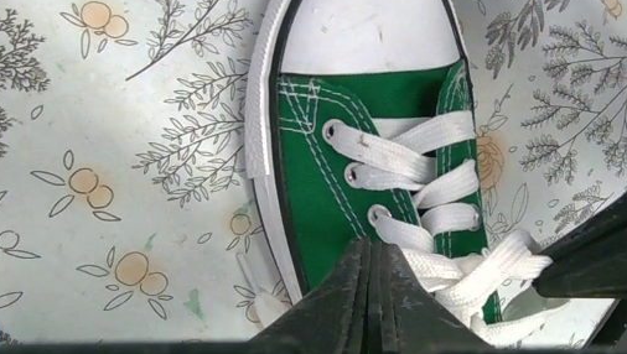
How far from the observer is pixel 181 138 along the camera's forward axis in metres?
0.21

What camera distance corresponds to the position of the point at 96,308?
0.21m

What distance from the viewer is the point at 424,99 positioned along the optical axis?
0.19m

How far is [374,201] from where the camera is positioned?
0.622ft

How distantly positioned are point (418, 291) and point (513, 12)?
20.1cm

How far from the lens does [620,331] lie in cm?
27.2

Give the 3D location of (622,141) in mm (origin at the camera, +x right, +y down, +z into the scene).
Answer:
(169, -20, 272)

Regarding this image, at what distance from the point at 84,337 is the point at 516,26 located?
9.14 inches

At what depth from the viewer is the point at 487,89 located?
0.25 m

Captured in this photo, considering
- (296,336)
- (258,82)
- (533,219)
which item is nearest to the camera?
(296,336)

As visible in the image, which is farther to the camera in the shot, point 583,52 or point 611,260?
point 583,52

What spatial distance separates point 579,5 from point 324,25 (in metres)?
0.16

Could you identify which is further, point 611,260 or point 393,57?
point 393,57

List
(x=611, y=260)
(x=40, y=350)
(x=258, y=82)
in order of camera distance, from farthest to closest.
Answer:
1. (x=258, y=82)
2. (x=611, y=260)
3. (x=40, y=350)

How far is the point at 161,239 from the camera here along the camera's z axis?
8.41 inches

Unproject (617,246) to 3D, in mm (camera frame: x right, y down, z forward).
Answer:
(95, 22, 154)

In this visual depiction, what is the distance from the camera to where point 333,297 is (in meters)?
0.10

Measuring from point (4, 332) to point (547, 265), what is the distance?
191 mm

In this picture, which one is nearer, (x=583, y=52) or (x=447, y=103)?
(x=447, y=103)

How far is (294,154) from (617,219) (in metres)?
0.11

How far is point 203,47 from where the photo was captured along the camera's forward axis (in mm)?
217

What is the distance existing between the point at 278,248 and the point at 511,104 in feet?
0.45

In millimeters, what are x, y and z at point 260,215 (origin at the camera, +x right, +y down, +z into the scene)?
(-20, 15, 210)
